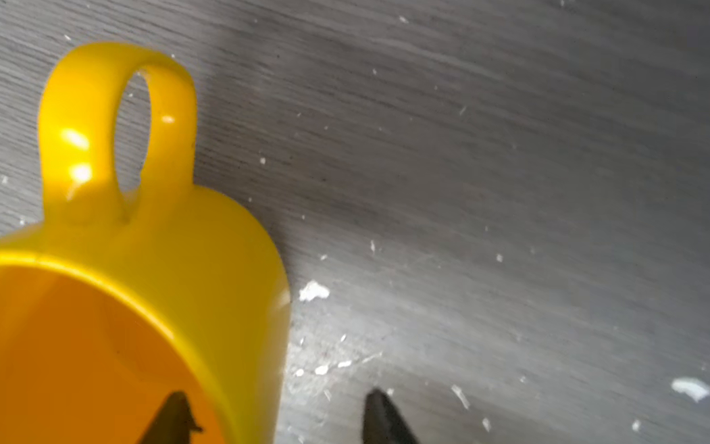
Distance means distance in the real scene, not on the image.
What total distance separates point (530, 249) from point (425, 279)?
0.125 ft

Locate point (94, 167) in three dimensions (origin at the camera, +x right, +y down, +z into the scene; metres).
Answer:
(-0.051, -0.010, 0.081)

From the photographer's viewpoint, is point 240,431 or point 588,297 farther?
point 588,297

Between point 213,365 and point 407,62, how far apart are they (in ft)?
0.400

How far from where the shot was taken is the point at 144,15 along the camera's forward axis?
0.149m

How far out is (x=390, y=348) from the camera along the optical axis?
0.182 meters

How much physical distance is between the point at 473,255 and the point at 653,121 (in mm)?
74

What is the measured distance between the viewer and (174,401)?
7.9 cm

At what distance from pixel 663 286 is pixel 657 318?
0.036ft

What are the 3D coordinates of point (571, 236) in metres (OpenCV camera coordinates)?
(0.074, 0.003, 0.178)

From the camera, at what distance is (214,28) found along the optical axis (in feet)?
0.501

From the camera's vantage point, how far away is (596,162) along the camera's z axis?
0.174m

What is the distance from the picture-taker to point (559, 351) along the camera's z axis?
186 millimetres

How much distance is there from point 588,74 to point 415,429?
135mm

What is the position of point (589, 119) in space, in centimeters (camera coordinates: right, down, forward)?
(7.9, -3.5, 17.0)

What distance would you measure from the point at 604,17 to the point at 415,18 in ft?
0.208

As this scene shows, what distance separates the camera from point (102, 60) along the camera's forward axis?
0.081 metres

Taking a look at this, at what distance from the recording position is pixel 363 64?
160 mm

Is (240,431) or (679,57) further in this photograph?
(679,57)

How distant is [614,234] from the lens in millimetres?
179
